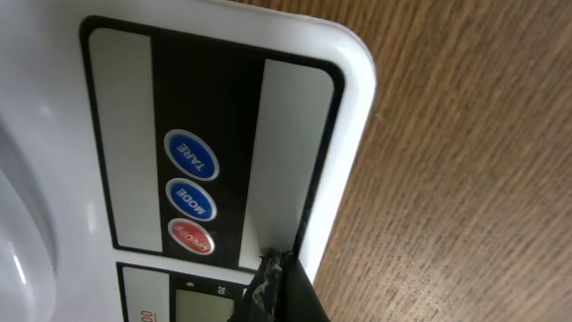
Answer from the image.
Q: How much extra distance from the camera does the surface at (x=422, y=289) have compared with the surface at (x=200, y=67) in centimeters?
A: about 3.9 cm
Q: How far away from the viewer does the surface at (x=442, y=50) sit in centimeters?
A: about 7.1 cm
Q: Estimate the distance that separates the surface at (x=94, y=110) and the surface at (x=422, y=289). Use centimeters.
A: about 11.0 cm
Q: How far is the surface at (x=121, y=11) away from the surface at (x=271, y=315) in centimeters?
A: about 6.7 cm
